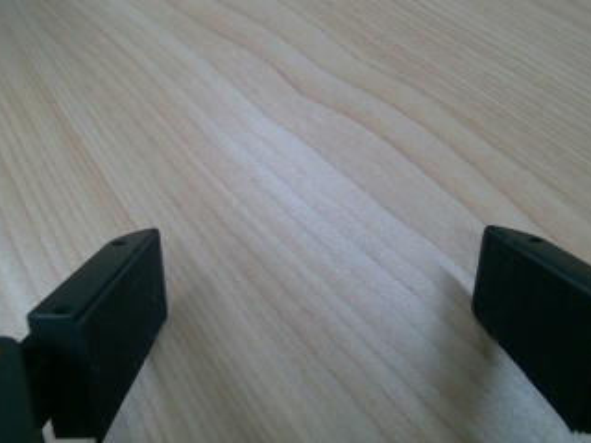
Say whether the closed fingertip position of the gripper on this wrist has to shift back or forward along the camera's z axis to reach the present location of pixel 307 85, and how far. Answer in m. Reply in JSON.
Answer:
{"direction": "forward", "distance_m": 0.028}

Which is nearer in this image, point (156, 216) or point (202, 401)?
point (202, 401)

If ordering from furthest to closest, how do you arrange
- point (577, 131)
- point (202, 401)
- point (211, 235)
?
point (577, 131) → point (211, 235) → point (202, 401)

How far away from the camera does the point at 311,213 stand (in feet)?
0.379

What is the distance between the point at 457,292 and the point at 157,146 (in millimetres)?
98

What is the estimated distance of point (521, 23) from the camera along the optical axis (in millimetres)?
160

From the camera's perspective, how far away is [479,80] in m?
0.144

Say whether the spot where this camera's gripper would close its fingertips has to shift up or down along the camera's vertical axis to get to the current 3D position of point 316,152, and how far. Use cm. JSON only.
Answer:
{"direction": "up", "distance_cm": 2.8}

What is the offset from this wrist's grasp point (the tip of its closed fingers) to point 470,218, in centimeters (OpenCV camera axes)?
(4.4, -0.7, 0.4)

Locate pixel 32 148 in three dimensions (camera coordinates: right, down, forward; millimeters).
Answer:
(-83, -23, 124)

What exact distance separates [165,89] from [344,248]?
8.4cm

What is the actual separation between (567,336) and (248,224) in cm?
7.7

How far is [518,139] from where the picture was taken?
0.430 ft

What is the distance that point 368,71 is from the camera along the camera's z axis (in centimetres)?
14.5

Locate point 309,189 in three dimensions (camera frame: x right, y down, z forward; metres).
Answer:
(0.004, -0.010, 0.120)

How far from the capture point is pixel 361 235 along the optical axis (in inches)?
4.44

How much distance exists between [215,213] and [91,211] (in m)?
0.036

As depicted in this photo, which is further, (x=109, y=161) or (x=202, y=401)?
(x=109, y=161)

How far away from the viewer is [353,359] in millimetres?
97

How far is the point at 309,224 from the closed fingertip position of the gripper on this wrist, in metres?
0.006

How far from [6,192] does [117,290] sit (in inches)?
3.07

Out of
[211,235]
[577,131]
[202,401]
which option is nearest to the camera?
[202,401]

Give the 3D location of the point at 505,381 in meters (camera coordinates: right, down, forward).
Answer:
(0.049, 0.038, 0.095)

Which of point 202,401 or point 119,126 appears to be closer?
point 202,401

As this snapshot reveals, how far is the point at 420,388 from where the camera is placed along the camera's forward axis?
0.308 feet

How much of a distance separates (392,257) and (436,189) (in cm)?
2.7

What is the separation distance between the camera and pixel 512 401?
0.093m
